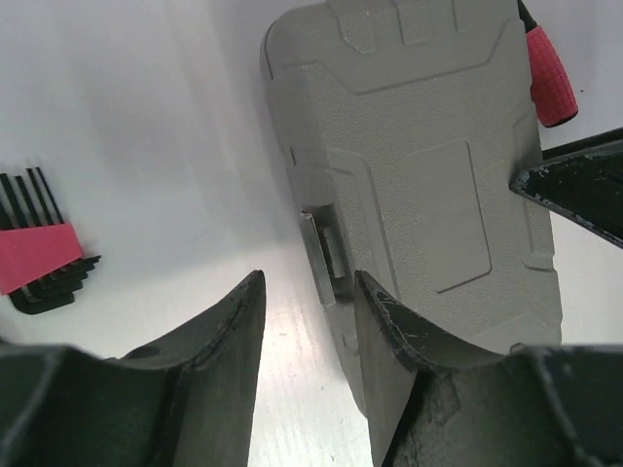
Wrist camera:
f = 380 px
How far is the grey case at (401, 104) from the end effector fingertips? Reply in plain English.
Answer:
Looks like 9.0 cm.
